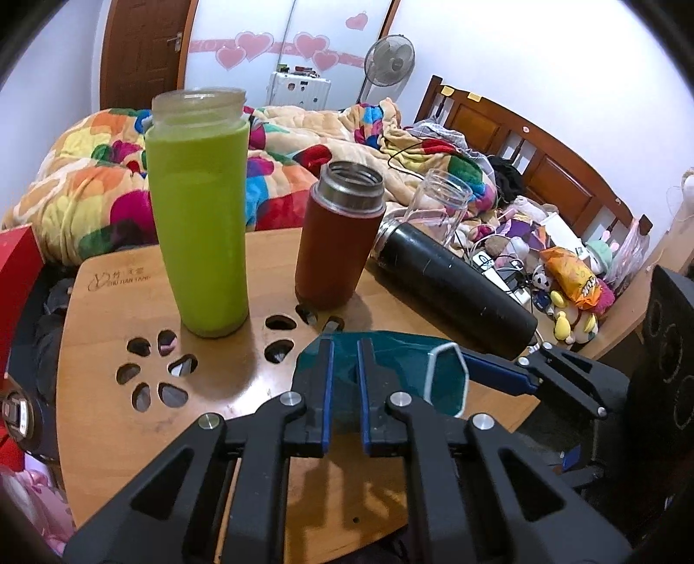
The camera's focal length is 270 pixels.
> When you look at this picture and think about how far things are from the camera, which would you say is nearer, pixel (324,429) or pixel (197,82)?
Pixel (324,429)
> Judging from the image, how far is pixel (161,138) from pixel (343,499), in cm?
Around 24.0 centimeters
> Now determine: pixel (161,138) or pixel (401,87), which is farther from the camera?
Pixel (401,87)
